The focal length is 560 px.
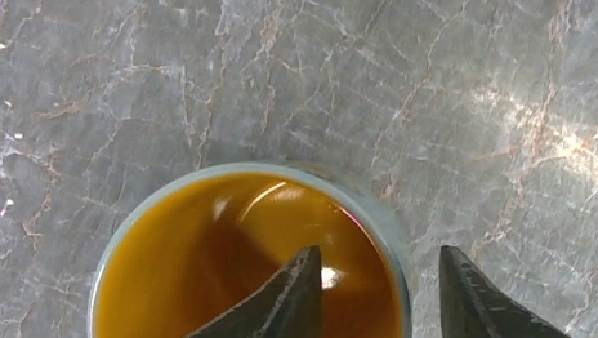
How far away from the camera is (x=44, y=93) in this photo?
28.0 cm

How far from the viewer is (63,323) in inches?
11.06

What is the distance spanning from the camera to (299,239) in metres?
0.193

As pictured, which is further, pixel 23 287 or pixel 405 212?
pixel 23 287

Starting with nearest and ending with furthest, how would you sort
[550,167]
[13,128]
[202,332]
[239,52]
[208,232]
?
[202,332], [208,232], [550,167], [239,52], [13,128]

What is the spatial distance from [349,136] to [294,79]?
36 mm

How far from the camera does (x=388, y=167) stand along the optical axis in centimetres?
25.1

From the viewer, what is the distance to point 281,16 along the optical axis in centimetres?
25.9

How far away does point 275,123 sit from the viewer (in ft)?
0.854

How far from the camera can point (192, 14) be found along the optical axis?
26.6 cm

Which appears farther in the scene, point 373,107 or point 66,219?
point 66,219

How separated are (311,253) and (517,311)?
5.6cm

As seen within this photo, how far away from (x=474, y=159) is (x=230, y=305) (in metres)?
0.125

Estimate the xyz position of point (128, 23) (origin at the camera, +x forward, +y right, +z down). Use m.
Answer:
(0.272, -0.076, -0.066)

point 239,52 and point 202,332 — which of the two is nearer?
point 202,332

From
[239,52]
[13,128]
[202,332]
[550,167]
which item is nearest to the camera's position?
[202,332]

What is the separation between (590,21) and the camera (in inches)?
9.17

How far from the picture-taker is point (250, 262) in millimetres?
195

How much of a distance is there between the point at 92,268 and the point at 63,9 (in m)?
0.120

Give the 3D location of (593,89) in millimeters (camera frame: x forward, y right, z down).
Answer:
(233, 131, -36)

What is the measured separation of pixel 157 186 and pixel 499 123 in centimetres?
15.9

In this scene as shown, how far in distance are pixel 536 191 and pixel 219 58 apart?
156 mm

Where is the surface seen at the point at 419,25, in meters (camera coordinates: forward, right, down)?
(0.247, 0.054, -0.064)
